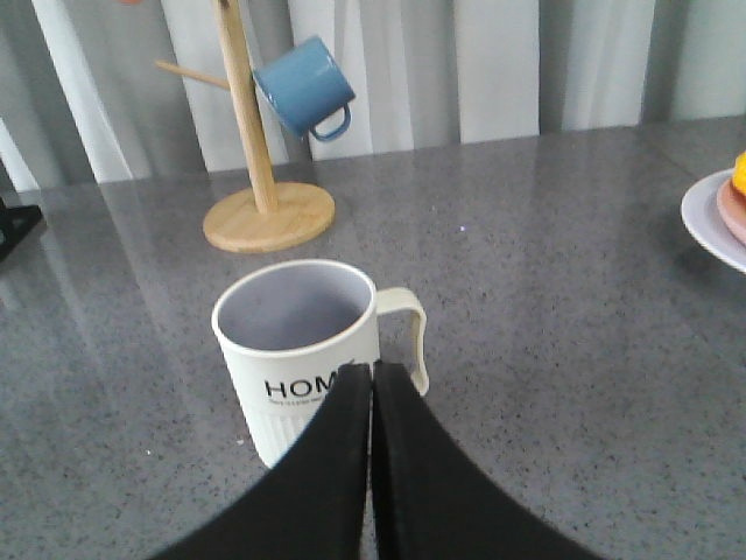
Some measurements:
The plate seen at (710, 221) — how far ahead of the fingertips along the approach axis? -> 31.1 centimeters
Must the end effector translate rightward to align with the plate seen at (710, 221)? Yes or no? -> yes
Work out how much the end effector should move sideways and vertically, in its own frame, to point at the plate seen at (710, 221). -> right by 25.2 centimeters; down by 4.7 centimeters
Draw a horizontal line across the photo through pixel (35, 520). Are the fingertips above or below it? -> above
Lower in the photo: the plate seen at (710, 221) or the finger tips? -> the finger tips
